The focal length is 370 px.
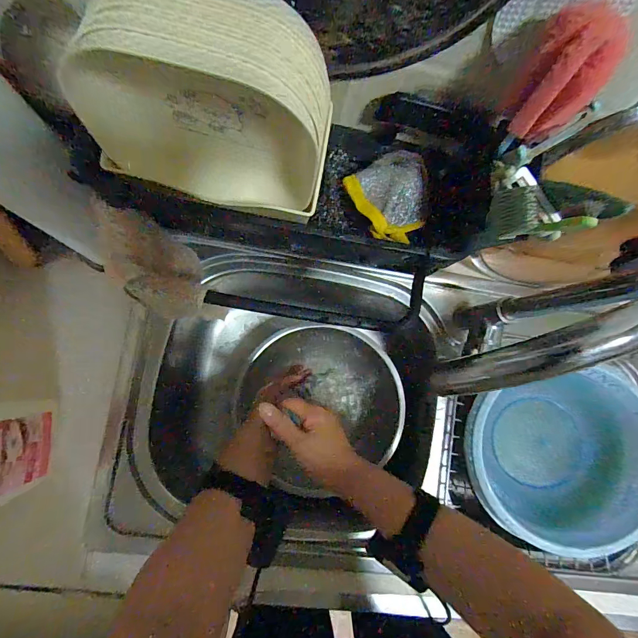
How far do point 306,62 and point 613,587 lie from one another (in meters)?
0.710

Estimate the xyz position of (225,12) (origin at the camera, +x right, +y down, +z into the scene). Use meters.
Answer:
(-0.046, -0.152, 0.188)

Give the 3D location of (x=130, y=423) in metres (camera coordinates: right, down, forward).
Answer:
(-0.229, 0.129, 0.445)

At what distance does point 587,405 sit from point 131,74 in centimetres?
62.9

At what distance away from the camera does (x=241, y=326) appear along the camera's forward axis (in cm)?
63.2

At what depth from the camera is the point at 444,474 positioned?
0.482 meters

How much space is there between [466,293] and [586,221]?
1.038 ft

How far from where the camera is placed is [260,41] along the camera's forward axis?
18.9 centimetres

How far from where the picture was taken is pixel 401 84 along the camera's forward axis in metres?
0.287

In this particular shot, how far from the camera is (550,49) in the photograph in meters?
0.207

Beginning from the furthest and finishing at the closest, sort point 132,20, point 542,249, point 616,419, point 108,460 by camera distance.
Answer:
point 542,249 > point 616,419 > point 108,460 > point 132,20

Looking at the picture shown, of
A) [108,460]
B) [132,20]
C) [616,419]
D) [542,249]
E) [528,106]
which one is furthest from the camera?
[542,249]

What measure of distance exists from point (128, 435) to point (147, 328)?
13.2 centimetres

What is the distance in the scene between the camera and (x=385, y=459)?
55.9 cm

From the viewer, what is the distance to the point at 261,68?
0.607ft

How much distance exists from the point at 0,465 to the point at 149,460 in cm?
14.3

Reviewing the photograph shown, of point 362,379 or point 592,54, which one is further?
point 362,379

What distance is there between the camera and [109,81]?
0.715ft

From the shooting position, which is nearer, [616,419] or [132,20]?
[132,20]

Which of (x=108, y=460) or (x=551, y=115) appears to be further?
(x=108, y=460)

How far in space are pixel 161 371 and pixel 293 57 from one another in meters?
0.395

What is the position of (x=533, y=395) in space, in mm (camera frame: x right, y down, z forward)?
(324, 118, 543)

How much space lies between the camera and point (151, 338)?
46.4 centimetres
